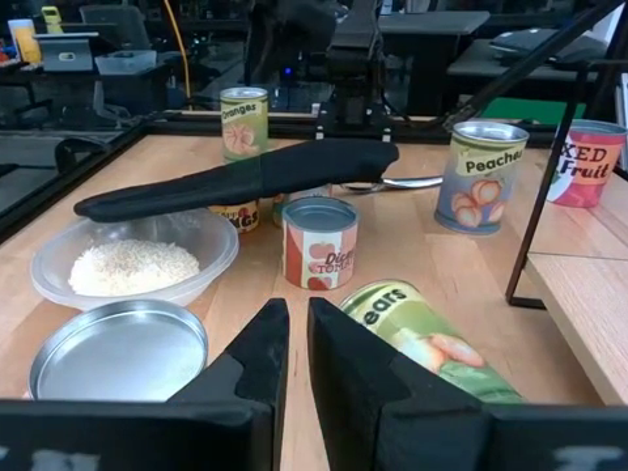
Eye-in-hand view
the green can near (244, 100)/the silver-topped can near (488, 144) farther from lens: green can
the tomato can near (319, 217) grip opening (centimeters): 5.7
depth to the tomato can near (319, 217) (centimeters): 34.6
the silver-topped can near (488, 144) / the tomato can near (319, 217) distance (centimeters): 18.2
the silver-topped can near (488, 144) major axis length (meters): 0.112
